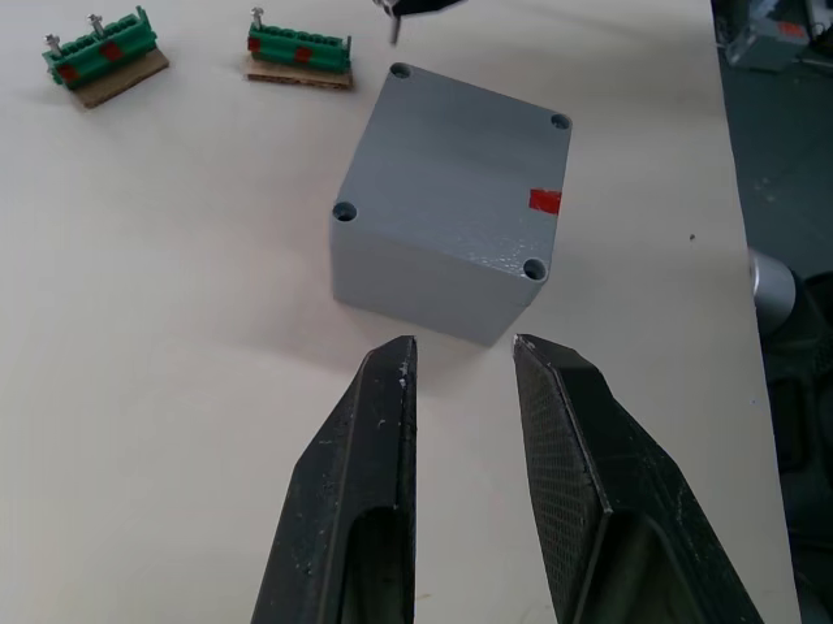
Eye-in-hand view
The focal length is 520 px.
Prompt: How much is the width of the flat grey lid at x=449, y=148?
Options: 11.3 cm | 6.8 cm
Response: 6.8 cm

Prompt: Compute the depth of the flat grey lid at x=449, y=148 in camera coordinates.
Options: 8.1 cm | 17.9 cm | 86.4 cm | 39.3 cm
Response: 17.9 cm

